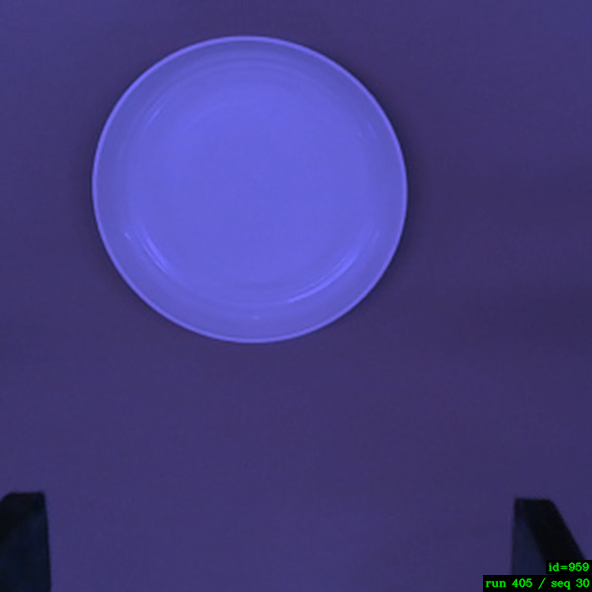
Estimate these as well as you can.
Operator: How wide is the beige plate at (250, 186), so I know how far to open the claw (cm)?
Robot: 20.0 cm
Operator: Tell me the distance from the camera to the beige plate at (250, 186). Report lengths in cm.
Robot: 51.8 cm
